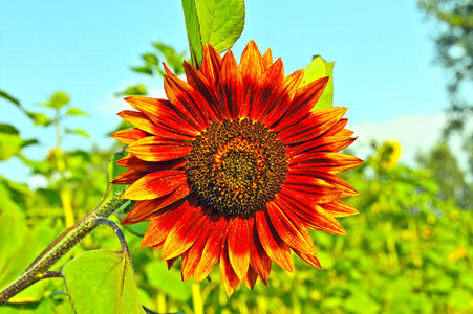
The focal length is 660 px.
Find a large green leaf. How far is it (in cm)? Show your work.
Location: (318, 73)
Edges: (316, 55), (326, 107)
Apparent size = sqrt((326 - 316)^2 + (107 - 55)^2) = 53 px
Actual size ≈ 3.2 cm
Depth = focal length * actual size / apparent size = 660 * 3.2 / 53 = 39.8 cm
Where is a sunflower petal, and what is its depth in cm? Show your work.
Location: (162, 114)
Edges: (127, 97), (198, 133)
Apparent size = sqrt((198 - 127)^2 + (133 - 97)^2) = 80 px
Actual size ≈ 4.6 cm
Depth = focal length * actual size / apparent size = 660 * 4.6 / 80 = 37.9 cm
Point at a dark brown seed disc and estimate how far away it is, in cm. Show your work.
Location: (236, 166)
Edges: (190, 183), (284, 148)
Apparent size = sqrt((284 - 190)^2 + (183 - 148)^2) = 100 px
Actual size ≈ 6.2 cm
Depth = focal length * actual size / apparent size = 660 * 6.2 / 100 = 40.9 cm
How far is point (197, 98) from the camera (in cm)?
38.4
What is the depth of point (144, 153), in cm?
37.0
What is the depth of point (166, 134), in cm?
38.6
